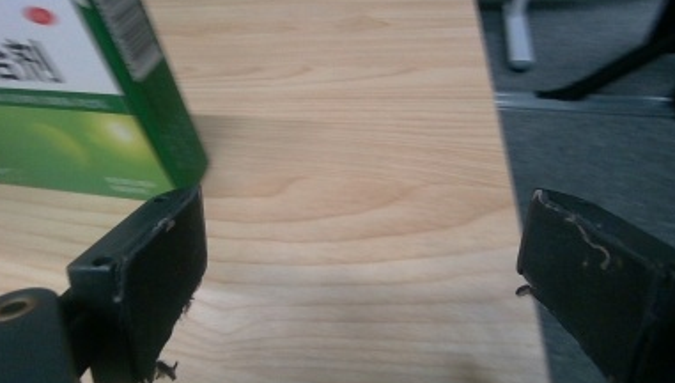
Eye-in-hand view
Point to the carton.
(57, 93)

